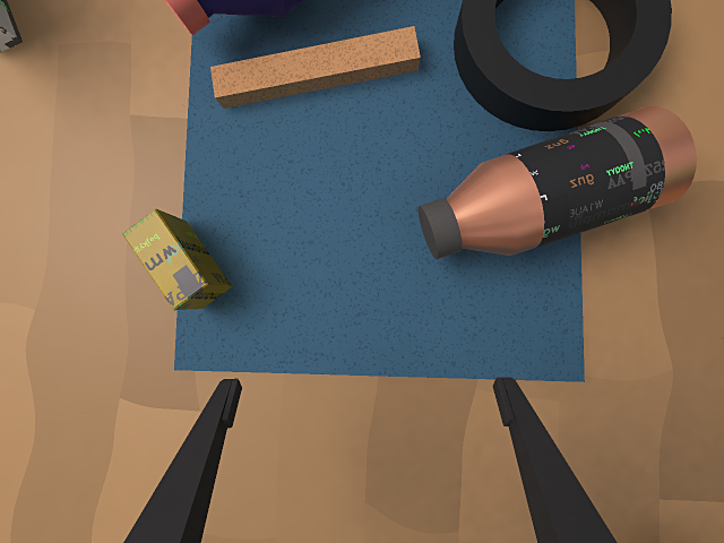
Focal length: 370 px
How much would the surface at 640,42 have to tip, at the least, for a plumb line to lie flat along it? 90°.
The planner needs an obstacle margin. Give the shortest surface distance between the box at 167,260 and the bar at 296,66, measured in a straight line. 8 centimetres.
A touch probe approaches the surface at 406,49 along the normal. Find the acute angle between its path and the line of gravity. 0°.
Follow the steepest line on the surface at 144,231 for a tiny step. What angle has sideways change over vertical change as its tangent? 90°.
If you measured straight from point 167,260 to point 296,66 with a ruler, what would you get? 14 centimetres.
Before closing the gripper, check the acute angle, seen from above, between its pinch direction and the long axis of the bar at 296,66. 9°.
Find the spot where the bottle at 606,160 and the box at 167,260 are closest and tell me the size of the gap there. 12 centimetres.
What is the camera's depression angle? 85°.
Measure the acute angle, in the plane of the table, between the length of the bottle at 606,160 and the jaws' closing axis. 18°.
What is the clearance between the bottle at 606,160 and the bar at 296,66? 8 centimetres.
